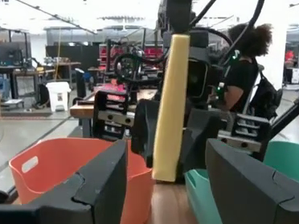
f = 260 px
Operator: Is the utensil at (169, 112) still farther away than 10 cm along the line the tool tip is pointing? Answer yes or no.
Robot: no
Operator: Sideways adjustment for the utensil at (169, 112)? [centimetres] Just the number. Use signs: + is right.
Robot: +0.8
